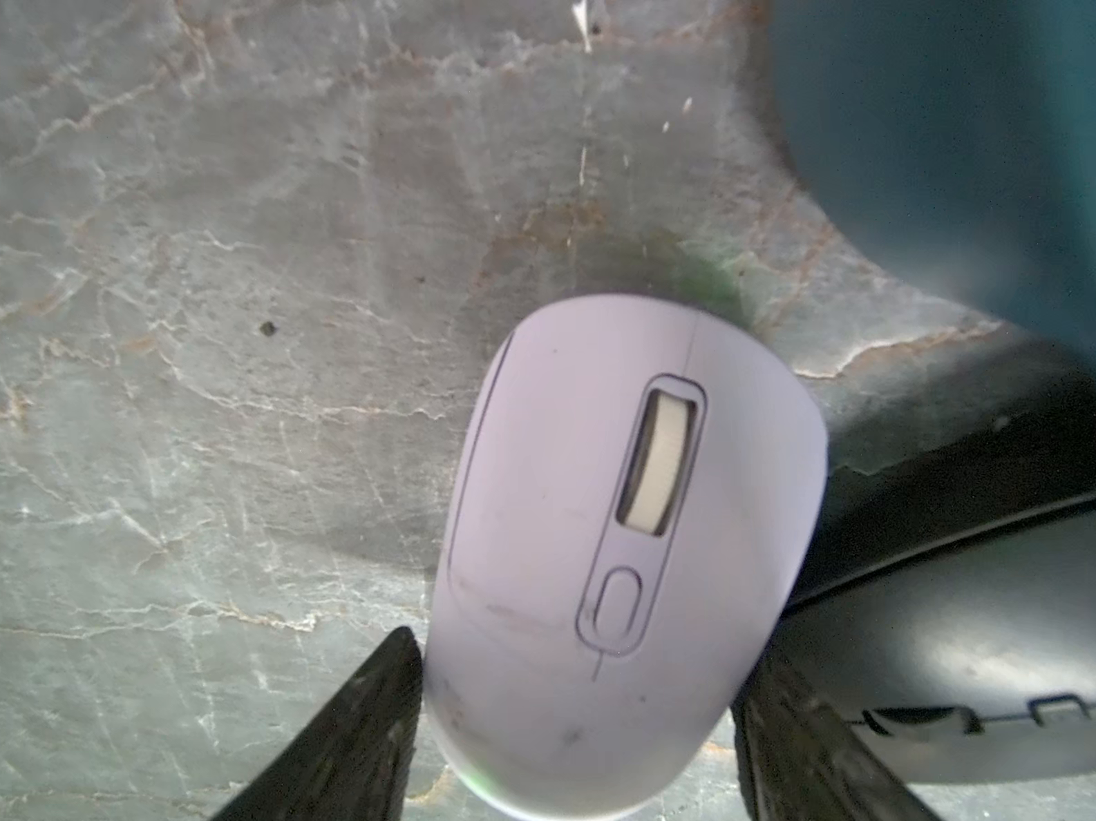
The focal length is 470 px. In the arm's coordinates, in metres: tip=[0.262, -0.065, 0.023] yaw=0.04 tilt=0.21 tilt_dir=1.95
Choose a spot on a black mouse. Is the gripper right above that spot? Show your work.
Black mouse: pixel (1003, 667)
Spot straight below the gripper: (579, 609)
Error right in the picture ≈ 0.070 m
Error up in the picture ≈ 0.015 m, ignoring height (the point only appears below the landing spot because of the viewpoint)
Picture right, in the arm's axes = (cos(yaw), sin(yaw)) = (cos(0.04), sin(0.04)) = (0.999, 0.040)
Picture up, in the arm's axes = (-sin(yaw), cos(yaw)) = (-0.040, 0.999)
Move = error right × picture right + error up × picture up = 0.070 × (0.999, 0.040) + 0.015 × (-0.040, 0.999) = (0.069, 0.018) m
Target = tip + move = (0.262, -0.065) + (0.069, 0.018) = (0.331, -0.047) m
Length of the move = √(0.069² + 0.018²) = 0.071 m
Lined up (within 0.02 m)? 0.071 ≥ 0.02, so no
